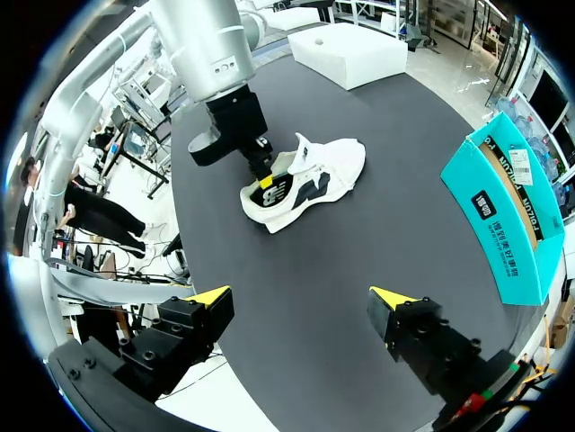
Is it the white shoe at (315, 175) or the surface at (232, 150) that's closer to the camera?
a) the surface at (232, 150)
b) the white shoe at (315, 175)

a) the surface at (232, 150)

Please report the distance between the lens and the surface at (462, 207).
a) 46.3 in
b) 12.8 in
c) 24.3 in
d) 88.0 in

b) 12.8 in

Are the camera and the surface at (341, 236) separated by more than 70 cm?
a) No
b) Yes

a) No

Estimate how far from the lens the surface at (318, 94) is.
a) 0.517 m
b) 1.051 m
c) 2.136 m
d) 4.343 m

a) 0.517 m

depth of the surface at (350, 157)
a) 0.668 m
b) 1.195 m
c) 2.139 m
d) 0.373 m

d) 0.373 m

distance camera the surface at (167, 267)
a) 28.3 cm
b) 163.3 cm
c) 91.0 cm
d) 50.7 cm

c) 91.0 cm

